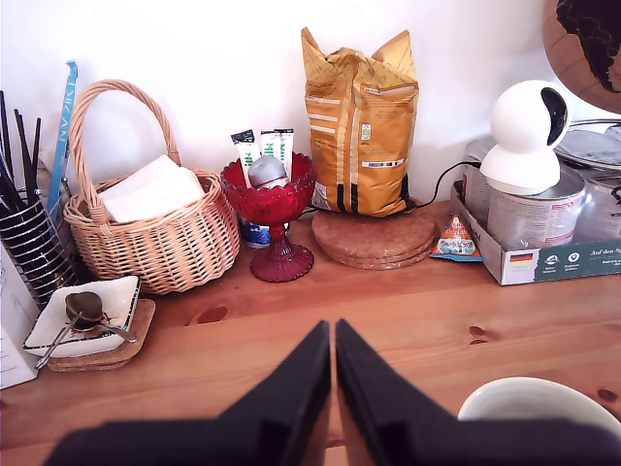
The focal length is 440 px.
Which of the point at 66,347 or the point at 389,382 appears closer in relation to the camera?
the point at 389,382

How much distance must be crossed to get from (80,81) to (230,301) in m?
0.360

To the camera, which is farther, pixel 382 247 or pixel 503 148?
pixel 382 247

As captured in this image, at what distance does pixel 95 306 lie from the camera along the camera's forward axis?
505 mm

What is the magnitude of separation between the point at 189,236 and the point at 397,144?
0.941 feet

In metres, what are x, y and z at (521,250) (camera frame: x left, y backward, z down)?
(-0.243, -0.516, 0.022)

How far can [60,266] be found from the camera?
55.9 centimetres

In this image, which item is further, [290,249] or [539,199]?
[290,249]

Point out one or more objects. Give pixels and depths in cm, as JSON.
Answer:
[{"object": "white square dish", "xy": [121, 292], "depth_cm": 51.8}, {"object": "red pedestal dish", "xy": [281, 200], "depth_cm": 52.7}]

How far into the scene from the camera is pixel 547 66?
64.2cm

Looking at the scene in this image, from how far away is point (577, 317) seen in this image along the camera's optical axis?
0.491m

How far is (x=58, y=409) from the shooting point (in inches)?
17.59

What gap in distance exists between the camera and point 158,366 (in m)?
0.484

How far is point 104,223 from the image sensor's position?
20.24 inches

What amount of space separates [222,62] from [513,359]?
20.08 inches

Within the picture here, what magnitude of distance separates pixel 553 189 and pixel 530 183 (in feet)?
0.123

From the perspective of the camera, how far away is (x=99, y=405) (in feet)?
1.466

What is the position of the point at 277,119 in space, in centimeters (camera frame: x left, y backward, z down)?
(5.5, -64.7, -16.6)
